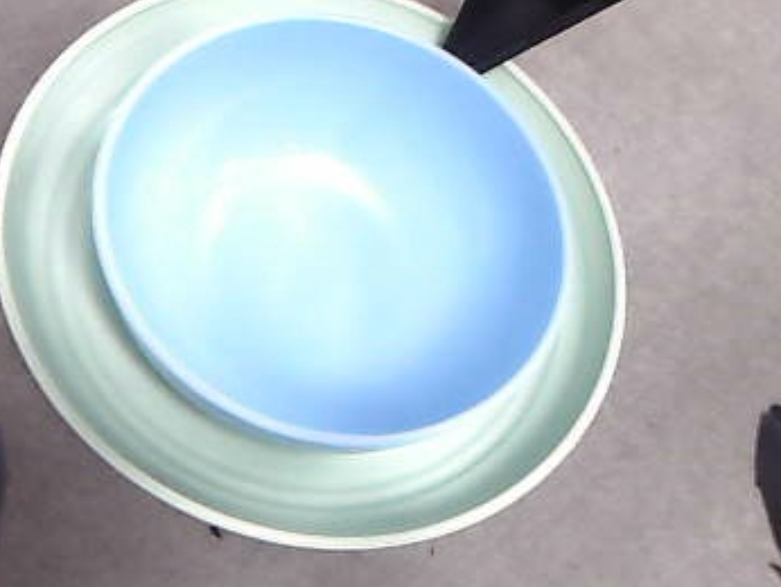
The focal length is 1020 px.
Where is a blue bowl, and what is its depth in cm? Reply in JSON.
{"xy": [330, 217], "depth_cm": 35.6}
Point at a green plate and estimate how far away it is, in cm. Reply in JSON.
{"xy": [310, 497], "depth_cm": 29.2}
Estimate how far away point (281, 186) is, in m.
0.354
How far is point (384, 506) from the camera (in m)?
0.297
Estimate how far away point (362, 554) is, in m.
0.351
